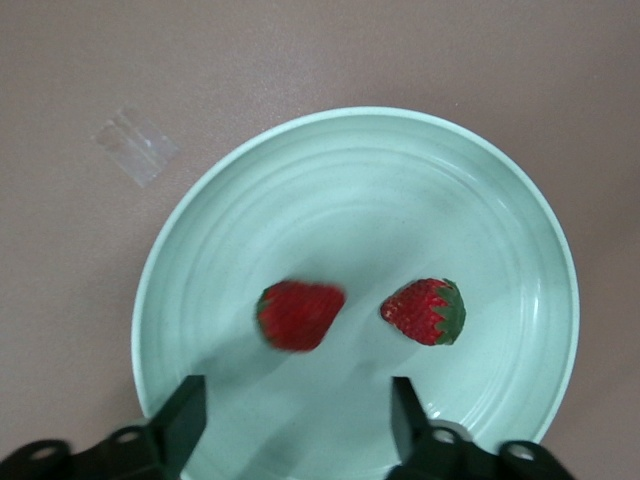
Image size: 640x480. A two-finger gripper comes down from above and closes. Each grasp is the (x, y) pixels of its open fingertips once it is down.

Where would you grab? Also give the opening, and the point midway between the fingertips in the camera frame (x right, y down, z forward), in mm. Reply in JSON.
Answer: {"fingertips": [[296, 370], [304, 261]], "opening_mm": 51, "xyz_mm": [-10, 32, 175]}

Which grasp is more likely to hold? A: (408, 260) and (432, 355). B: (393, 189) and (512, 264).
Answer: A

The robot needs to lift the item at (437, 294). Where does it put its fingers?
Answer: [[391, 353], [453, 254]]

